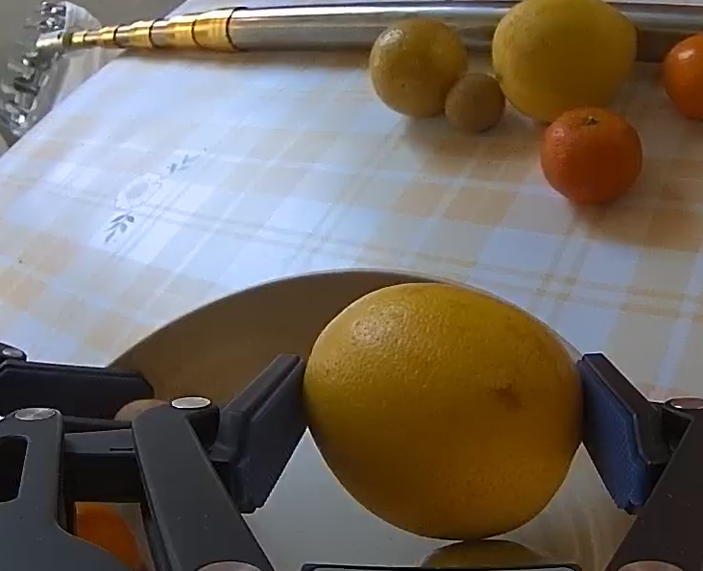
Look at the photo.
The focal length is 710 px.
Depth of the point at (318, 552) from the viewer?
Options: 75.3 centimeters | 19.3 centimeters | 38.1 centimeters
19.3 centimeters
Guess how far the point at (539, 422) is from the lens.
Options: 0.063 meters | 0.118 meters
0.118 meters
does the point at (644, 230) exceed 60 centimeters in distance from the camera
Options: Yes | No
No
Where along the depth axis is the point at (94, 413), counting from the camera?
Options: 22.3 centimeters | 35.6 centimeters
22.3 centimeters
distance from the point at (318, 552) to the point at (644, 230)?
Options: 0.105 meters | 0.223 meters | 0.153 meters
0.153 meters
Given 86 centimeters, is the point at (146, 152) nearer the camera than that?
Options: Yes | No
Yes
